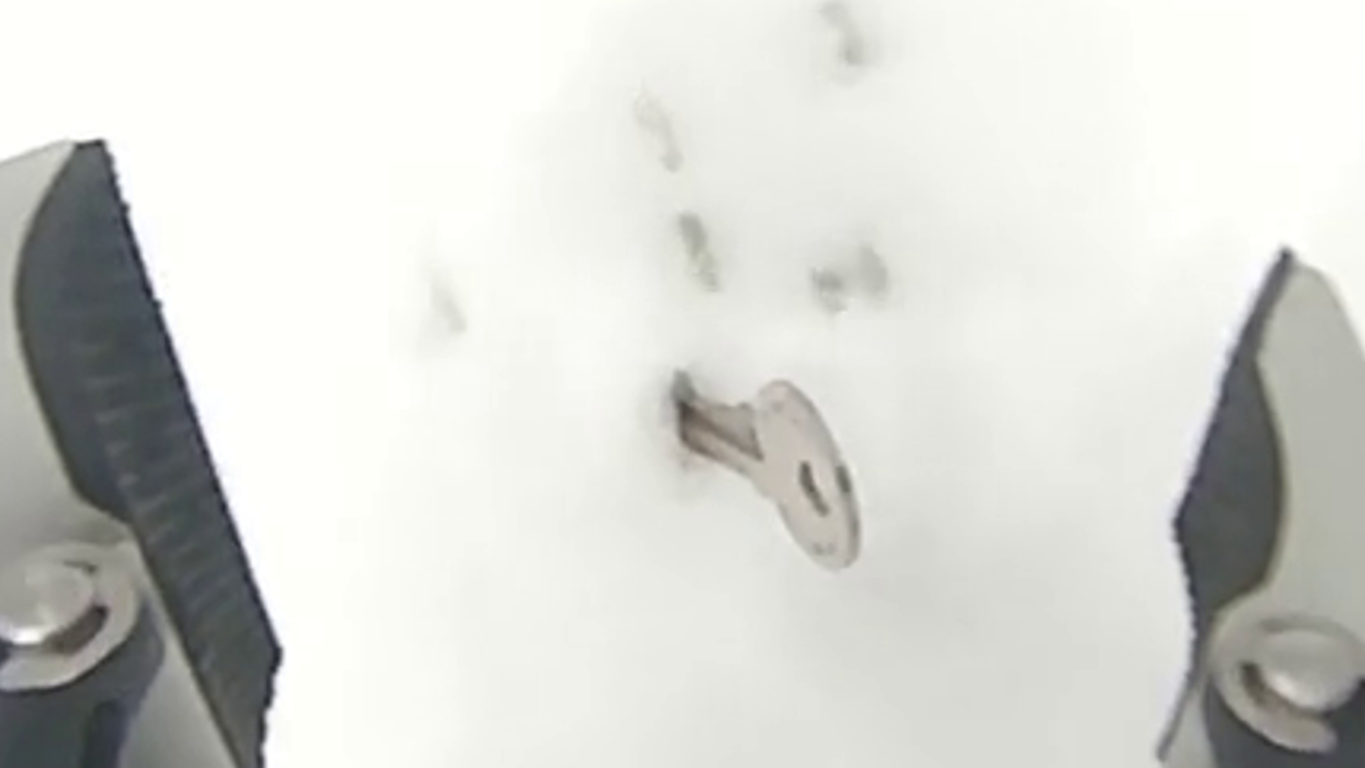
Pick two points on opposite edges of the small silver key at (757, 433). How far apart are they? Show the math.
True span: about 2.5 cm
Opposite edges: (688, 374), (857, 517)
Apparent span = sqrt((857 - 688)^2 + (517 - 374)^2) = 221 px
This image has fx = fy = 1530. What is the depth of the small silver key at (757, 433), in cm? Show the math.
Distance = focal length * true span / apparent span = 1530 * 2.5 / 221 = 17.3 cm
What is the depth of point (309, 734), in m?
0.186
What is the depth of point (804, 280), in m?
0.171
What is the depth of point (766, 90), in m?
0.172
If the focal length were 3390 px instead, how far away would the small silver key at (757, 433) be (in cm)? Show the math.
Distance = focal length * true span / apparent span = 3390 * 2.5 / 221 = 38.3 cm
